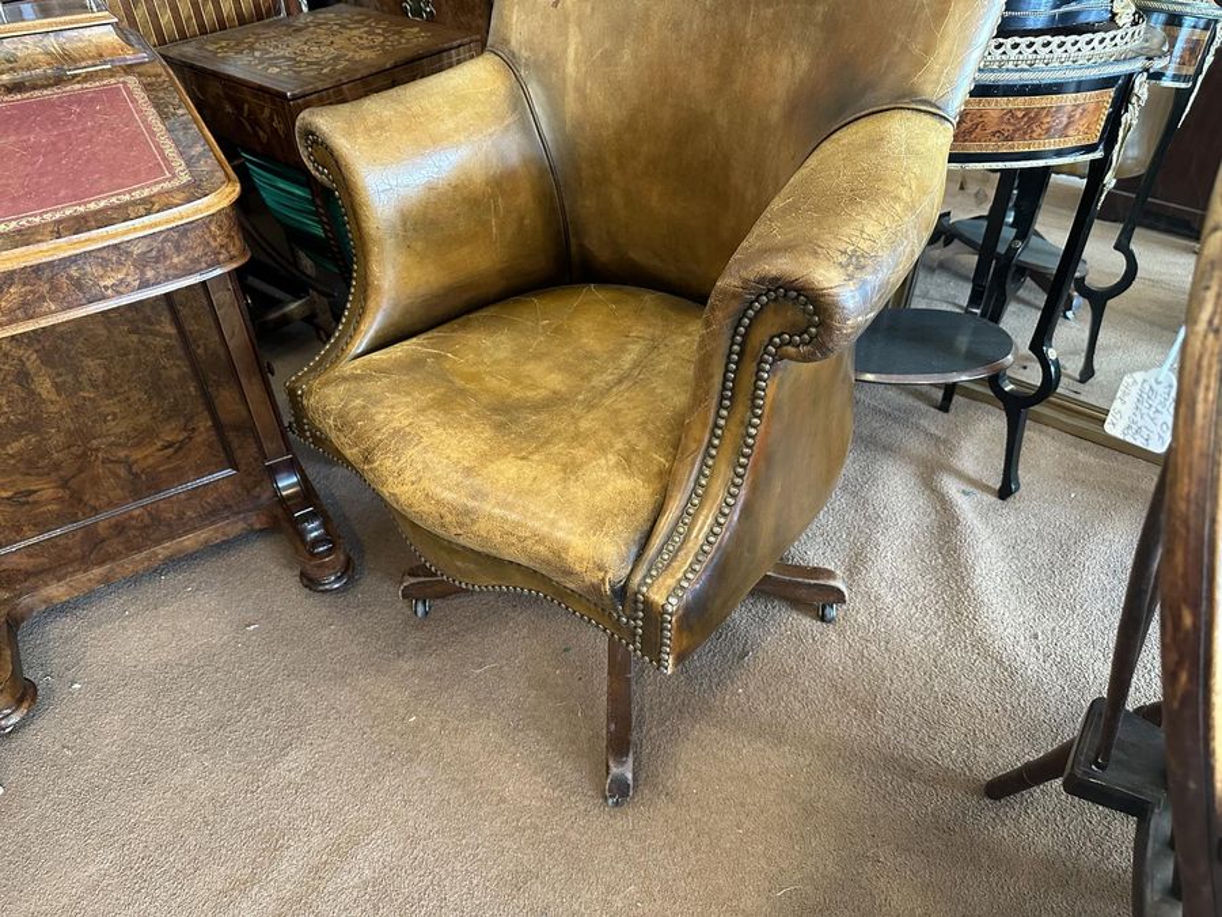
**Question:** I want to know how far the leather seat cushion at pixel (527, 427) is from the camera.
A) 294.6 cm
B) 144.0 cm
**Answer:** B

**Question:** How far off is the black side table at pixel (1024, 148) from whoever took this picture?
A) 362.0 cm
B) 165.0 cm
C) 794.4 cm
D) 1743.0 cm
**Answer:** B

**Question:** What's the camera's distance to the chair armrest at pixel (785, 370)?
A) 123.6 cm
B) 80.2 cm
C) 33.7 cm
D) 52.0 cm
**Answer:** A

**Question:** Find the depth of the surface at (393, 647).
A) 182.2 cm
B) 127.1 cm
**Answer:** A

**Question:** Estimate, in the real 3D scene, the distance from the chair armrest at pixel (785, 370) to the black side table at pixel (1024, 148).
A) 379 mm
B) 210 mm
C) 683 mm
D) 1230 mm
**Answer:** C

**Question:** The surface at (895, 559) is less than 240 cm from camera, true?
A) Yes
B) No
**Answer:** A

